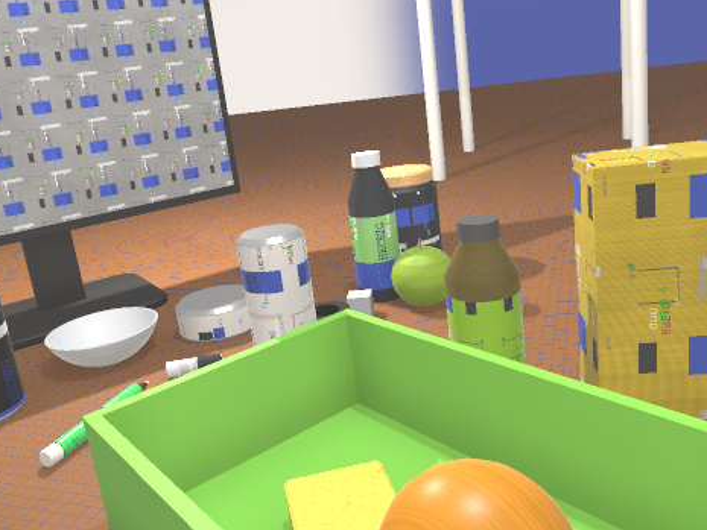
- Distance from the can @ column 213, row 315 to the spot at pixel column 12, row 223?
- 0.294 m
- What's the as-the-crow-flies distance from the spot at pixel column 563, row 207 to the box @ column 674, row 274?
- 0.634 m
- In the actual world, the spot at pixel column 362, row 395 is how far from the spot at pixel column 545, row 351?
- 0.167 m
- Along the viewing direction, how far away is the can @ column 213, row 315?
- 0.654 m
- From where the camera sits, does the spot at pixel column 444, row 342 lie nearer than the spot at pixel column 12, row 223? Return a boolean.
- true
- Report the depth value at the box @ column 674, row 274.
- 0.413 m
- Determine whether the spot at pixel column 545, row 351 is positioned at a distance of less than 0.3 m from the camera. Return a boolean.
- false
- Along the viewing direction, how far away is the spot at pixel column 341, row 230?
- 1.061 m
